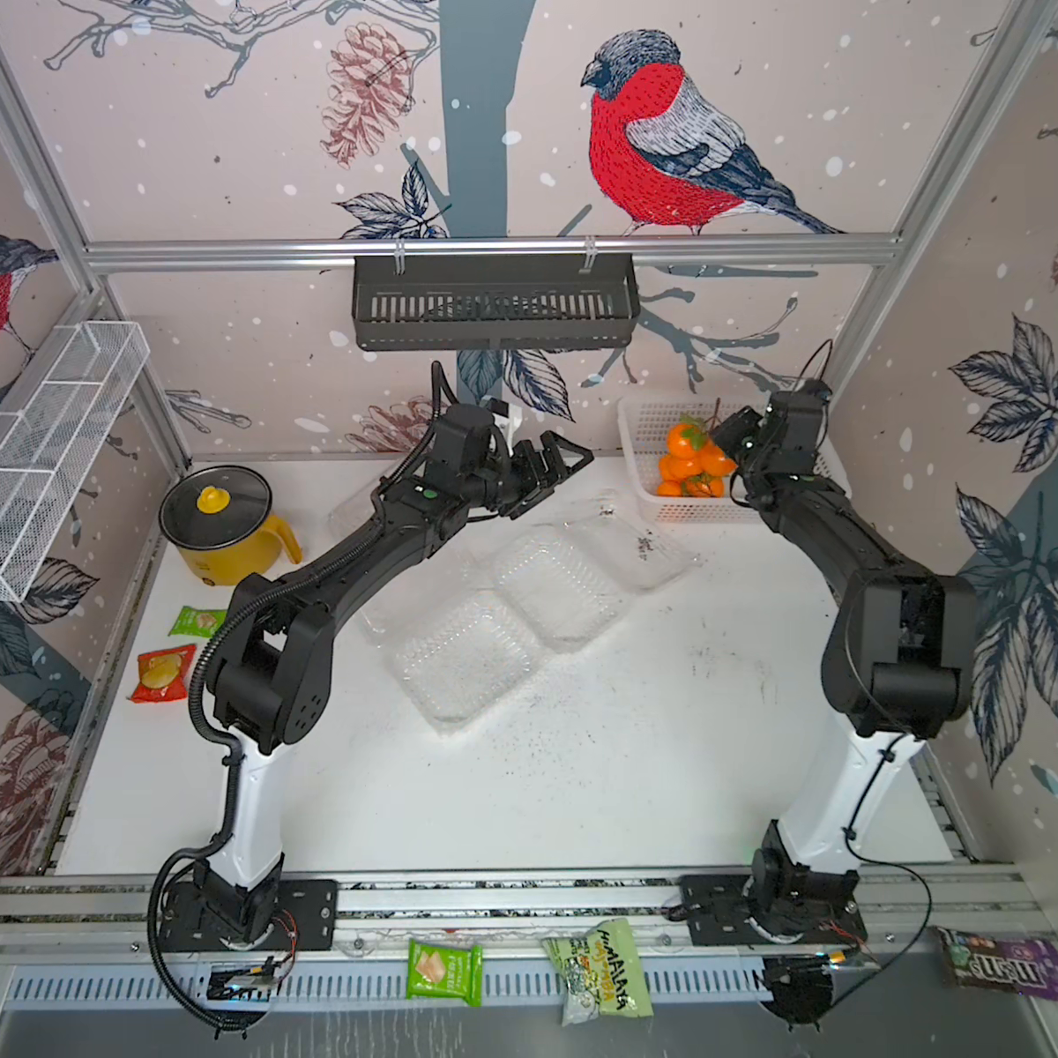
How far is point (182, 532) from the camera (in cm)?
104.5
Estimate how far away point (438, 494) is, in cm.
71.1
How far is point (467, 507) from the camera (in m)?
0.725
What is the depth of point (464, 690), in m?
0.929
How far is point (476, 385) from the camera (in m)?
1.171
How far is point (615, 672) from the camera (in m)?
0.951
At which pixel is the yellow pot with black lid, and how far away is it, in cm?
(224, 528), 105.0 cm
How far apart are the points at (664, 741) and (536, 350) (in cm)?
65.9
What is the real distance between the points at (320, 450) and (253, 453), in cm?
13.0
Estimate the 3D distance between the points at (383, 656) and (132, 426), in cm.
63.6
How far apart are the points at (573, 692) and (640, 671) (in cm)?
10.9
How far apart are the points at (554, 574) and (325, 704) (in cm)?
56.2
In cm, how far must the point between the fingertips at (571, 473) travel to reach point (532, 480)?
10.8
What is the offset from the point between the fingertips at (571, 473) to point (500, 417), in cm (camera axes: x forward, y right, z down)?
-2.5, -9.8, -7.1
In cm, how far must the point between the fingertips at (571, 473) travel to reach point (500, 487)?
13.7
